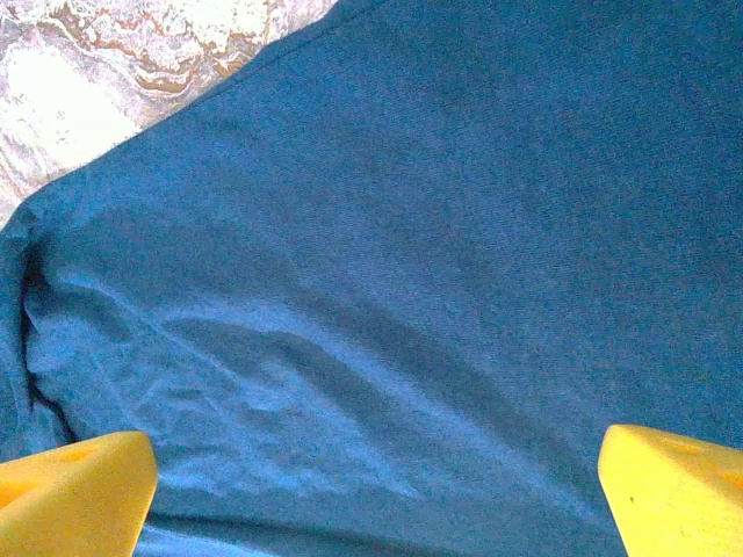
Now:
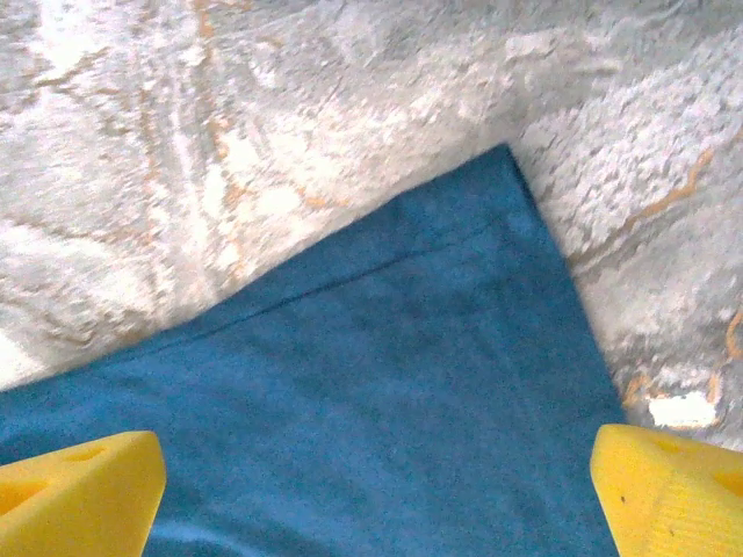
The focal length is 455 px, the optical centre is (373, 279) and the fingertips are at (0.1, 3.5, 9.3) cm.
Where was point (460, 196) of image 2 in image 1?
out of view
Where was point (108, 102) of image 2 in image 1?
out of view
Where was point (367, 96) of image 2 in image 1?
out of view
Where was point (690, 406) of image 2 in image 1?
out of view
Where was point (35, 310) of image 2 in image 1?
[132, 52]
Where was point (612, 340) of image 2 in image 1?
out of view
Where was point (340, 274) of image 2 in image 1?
out of view
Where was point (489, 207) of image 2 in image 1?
out of view
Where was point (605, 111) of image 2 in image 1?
out of view
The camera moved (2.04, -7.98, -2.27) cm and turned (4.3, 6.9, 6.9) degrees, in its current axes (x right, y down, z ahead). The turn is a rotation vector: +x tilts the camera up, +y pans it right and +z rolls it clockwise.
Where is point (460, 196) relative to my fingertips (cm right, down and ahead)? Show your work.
Same point in image 1: out of view, so can't triangulate
Estimated depth: about 12.3 cm
Right of the camera = (x - centre x) * depth / focal length = (460 - 373) * 12.3 / 455 = 2.4 cm
Down from the camera = (y - centre y) * depth / focal length = (196 - 279) * 12.3 / 455 = -2.2 cm
Offset = (right, down, depth) - fingertips = (2.4, -2.2, 12.3) - (0.1, 3.5, 9.3) = (2.3, -5.7, 3.0) cm
Would the fingertips close on that exact spot? no
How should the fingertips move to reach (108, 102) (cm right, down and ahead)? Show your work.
Same point in image 1: out of view, so can't triangulate
Estimated depth: about 15.3 cm
Right of the camera = (x - centre x) * depth / focal length = (108 - 373) * 15.3 / 455 = -8.9 cm
Down from the camera = (y - centre y) * depth / focal length = (102 - 279) * 15.3 / 455 = -6.0 cm
Offset = (right, down, depth) - fingertips = (-8.9, -6.0, 15.3) - (0.1, 3.5, 9.3) = (-9.0, -9.5, 6.0) cm
Would the fingertips close on that exact spot? no
